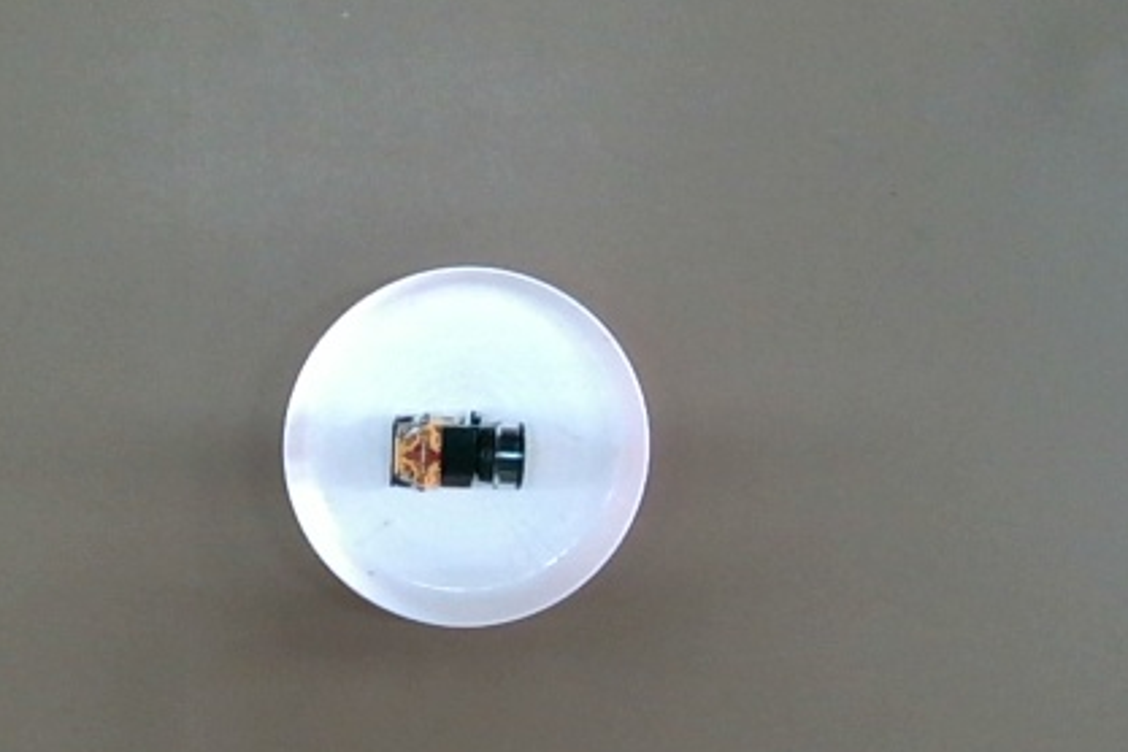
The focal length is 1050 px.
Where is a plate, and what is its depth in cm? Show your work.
Location: (444, 347)
Endpoints: (285, 447), (647, 447)
Span in pixels = 647 - 285 = 362 px
Real span: about 18.4 cm
Depth = focal length * real span / span in pixels = 1050 * 18.4 / 362 = 53.4 cm
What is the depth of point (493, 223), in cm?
52.3
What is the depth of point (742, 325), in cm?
53.3
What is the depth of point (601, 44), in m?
0.51
